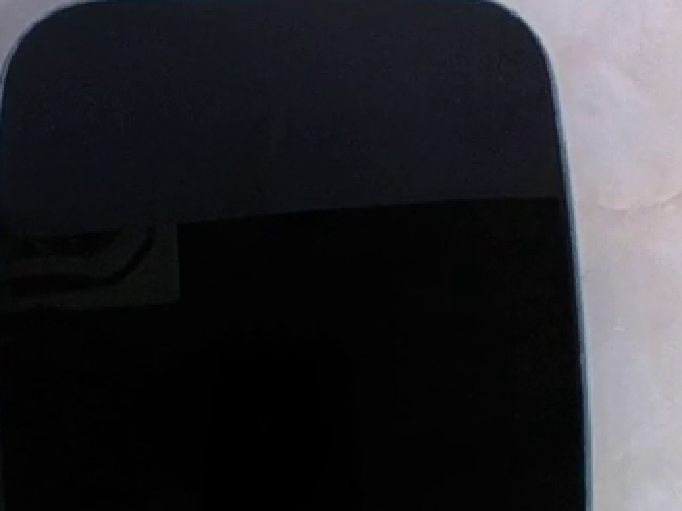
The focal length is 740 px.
In camera coordinates, pixel column 564, row 59 has a depth of 4.1 inches.
In this image, the depth of pixel column 491, row 428 is roughly 3.7 inches.
The estimated distance from pixel column 437, row 127 to pixel column 260, row 23 is 1.1 inches.
The camera sees pixel column 462, row 287 at a depth of 3.8 inches.
The 3D distance between pixel column 50, row 221 and pixel column 462, row 287 comes to 2.2 inches.
Taking depth into account, pixel column 497, row 7 and pixel column 564, row 59 are 0.5 inches apart.
The camera is separated from pixel column 50, row 221 by 3.6 inches.
